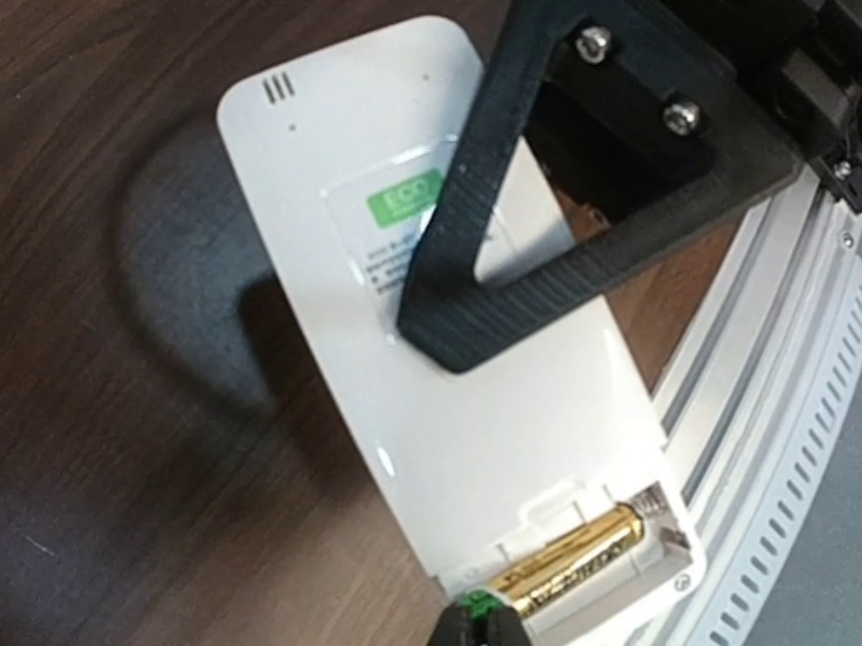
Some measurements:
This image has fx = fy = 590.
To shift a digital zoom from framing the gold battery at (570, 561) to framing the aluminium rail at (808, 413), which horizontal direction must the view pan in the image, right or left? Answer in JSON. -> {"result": "right"}
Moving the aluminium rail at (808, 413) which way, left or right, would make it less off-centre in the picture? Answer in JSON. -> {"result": "left"}
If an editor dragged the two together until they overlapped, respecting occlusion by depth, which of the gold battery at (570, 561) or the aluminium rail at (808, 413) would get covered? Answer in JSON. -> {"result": "the aluminium rail"}
